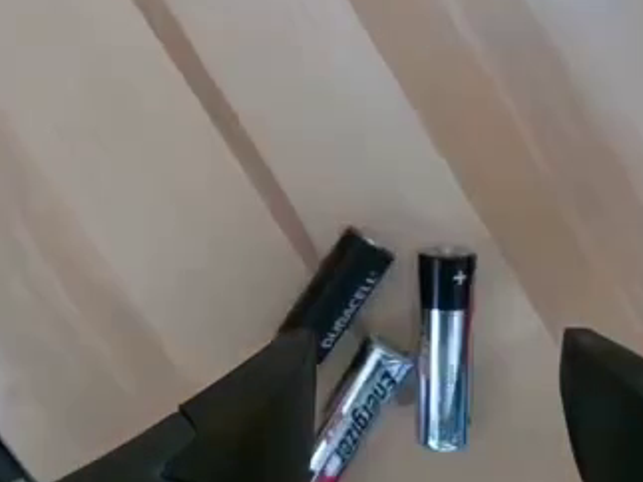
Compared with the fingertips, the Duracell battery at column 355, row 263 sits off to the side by 0.016 metres left.
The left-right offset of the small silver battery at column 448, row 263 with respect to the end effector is 0.007 metres right.
